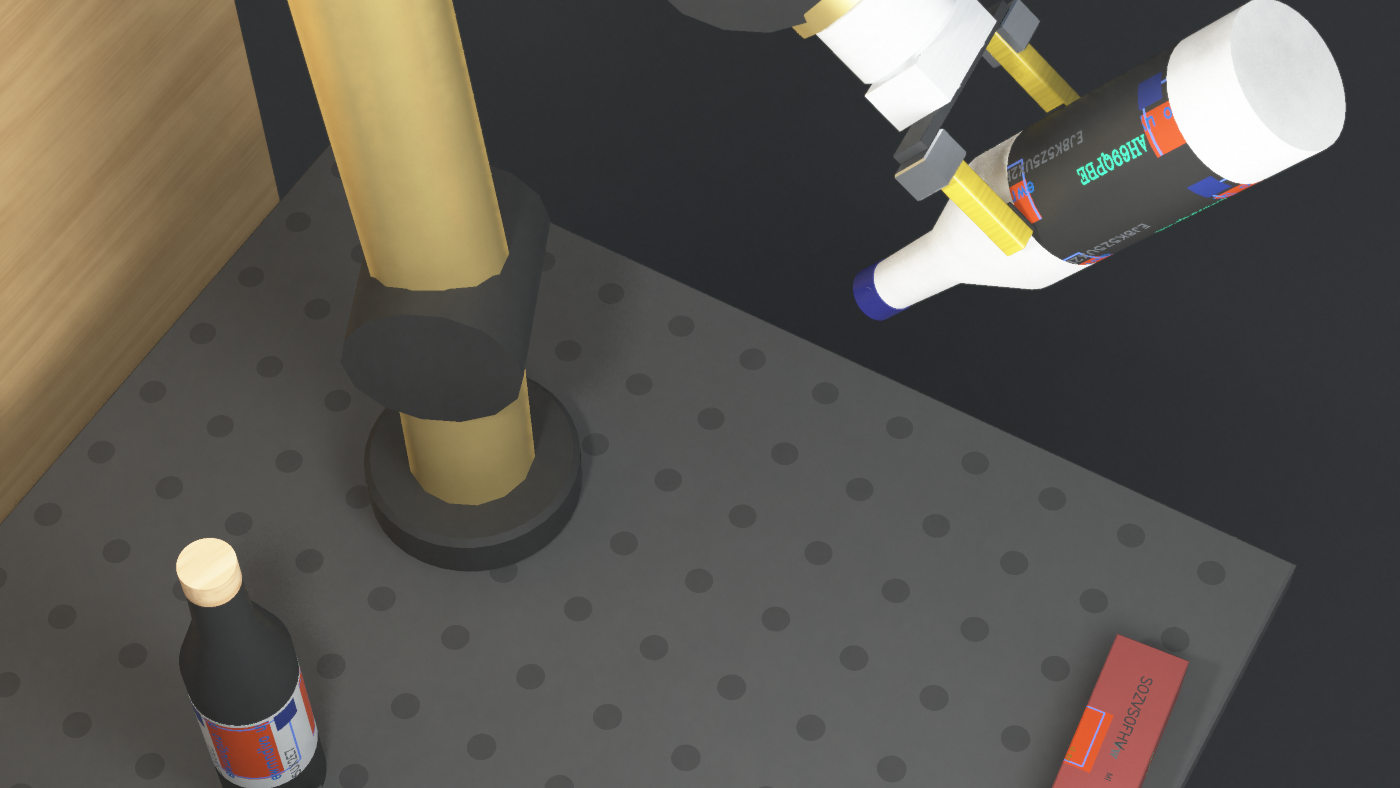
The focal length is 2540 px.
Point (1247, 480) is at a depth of 2.47 m.
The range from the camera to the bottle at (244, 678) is 1.32 m.
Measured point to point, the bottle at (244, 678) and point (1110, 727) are 0.48 m apart.
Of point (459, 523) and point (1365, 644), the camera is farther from point (1365, 644).
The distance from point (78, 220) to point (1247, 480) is 1.26 m.
